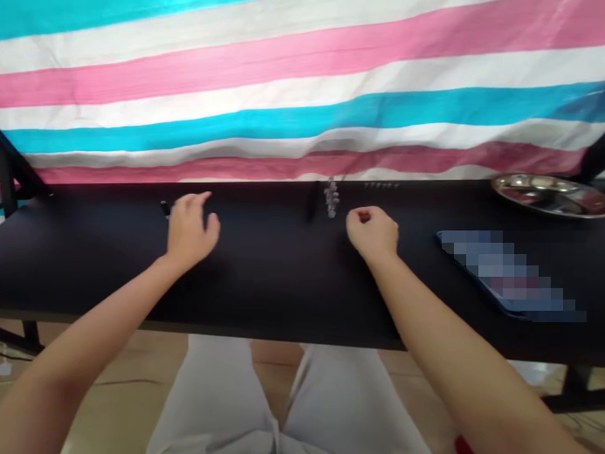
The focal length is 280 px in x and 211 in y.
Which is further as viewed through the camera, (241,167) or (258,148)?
(241,167)

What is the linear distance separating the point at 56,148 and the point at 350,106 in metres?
0.60

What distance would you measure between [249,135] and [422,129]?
294 mm

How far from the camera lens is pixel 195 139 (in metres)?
0.48

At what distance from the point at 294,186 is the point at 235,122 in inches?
8.71

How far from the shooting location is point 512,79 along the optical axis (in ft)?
1.52

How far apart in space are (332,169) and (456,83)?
0.786 ft

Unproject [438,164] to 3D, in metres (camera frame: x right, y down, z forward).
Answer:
(0.245, -0.163, 0.623)

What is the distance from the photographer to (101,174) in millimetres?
522

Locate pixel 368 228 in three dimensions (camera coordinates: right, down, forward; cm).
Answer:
(8.5, 0.0, 44.6)

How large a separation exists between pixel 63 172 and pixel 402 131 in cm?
72.6

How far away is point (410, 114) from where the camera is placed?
0.52m

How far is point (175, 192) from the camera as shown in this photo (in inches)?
26.51

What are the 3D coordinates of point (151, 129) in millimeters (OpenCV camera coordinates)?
(-268, -237, 434)

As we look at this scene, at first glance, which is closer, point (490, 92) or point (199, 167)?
point (490, 92)

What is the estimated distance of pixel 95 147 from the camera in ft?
1.51

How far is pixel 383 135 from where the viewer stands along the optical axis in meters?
0.55

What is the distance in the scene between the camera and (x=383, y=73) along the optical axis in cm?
44.8

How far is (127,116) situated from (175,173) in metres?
0.19

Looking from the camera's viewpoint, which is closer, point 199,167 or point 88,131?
point 88,131

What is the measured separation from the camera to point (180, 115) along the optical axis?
414 millimetres
